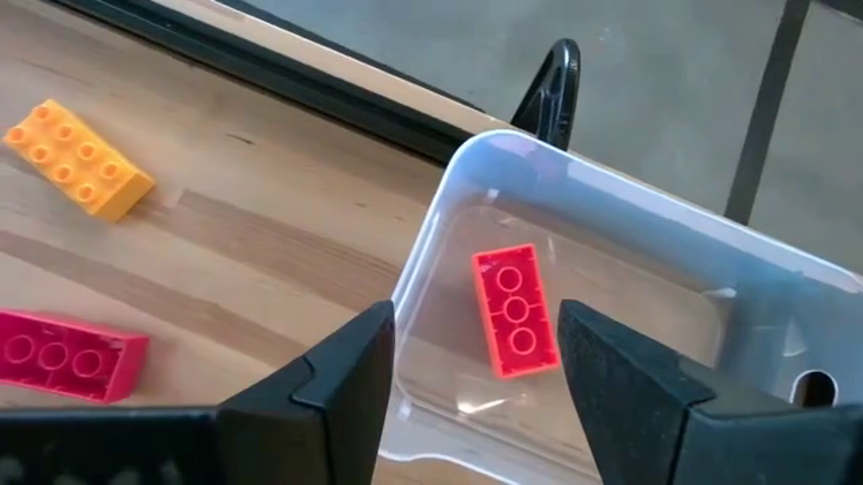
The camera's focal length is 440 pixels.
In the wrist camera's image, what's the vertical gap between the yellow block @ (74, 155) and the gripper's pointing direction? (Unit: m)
up: 0.019

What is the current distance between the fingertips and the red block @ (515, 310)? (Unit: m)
0.126

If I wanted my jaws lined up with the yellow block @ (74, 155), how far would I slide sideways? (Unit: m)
left: 0.203

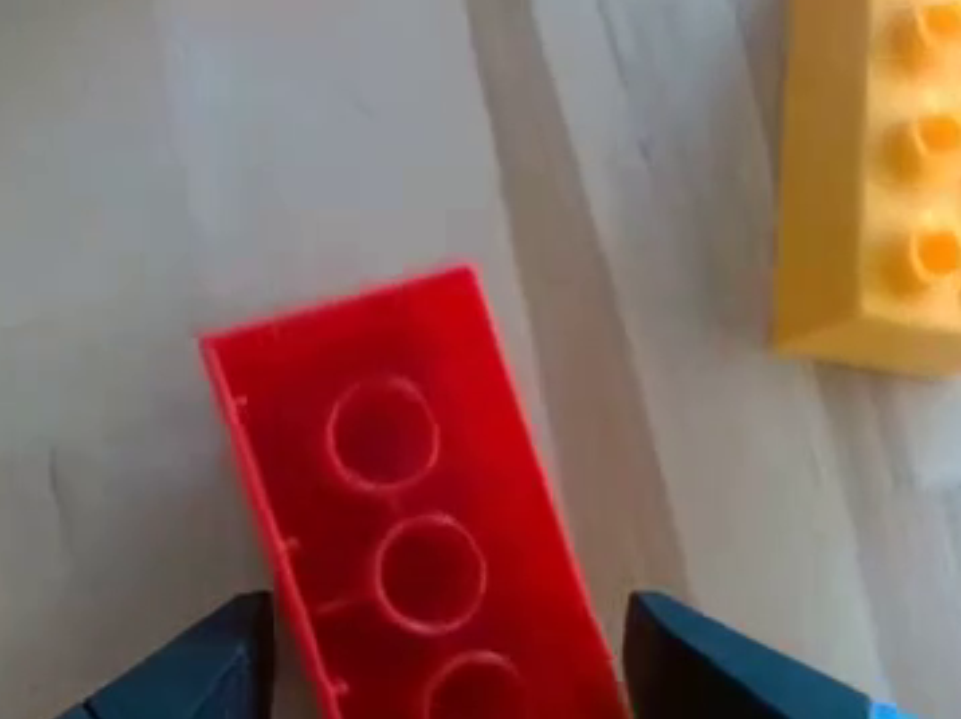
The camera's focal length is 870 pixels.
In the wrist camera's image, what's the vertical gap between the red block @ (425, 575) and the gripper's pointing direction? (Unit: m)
up: 0.012

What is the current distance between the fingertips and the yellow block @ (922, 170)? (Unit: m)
0.085

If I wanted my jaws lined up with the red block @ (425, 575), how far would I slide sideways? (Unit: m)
left: 0.005

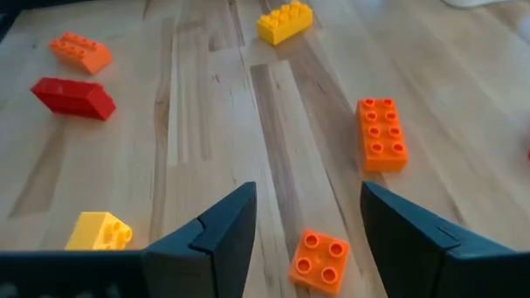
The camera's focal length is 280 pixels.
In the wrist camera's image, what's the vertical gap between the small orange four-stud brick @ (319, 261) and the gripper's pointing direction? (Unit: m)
down: 0.074

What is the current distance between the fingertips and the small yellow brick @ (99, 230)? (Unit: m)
0.153

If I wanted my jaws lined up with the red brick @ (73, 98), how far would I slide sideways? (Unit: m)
left: 0.206

